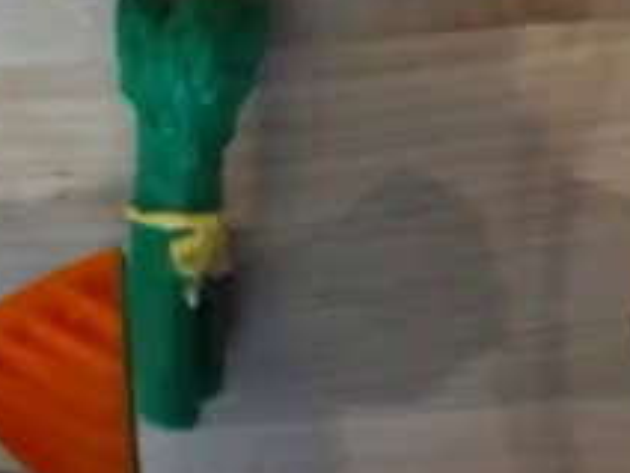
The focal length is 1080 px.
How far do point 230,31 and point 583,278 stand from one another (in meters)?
0.107

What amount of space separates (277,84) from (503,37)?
0.053 meters

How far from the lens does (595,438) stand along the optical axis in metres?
0.280

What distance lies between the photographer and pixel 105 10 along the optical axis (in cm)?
24.7

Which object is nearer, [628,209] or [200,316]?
[200,316]

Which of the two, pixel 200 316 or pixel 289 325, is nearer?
pixel 200 316

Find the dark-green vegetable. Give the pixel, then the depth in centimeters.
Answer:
(176, 188), 23.5 centimeters

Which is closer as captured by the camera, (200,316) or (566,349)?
(200,316)

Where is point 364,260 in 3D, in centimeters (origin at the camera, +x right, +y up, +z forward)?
(1.1, -0.6, 26.5)

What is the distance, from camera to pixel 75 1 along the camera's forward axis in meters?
0.246

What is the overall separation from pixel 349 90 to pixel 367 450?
0.089m

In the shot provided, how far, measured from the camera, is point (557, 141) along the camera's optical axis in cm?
26.6

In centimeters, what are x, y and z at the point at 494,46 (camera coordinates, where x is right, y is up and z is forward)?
(4.0, 4.4, 26.0)

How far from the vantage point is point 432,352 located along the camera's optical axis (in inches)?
10.67

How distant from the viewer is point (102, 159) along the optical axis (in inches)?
9.95

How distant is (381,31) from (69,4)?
7.2 centimetres

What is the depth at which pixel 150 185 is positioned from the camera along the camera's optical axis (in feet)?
0.780

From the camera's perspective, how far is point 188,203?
236 mm
